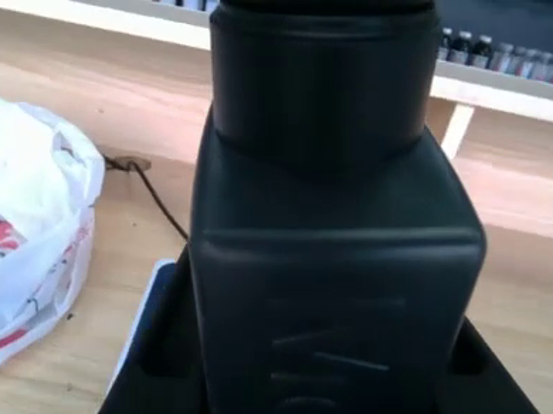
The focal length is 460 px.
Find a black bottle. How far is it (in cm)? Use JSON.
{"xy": [339, 238], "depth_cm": 5.6}
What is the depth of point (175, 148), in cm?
61.0
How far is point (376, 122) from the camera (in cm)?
6.1
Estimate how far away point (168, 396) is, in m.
0.07
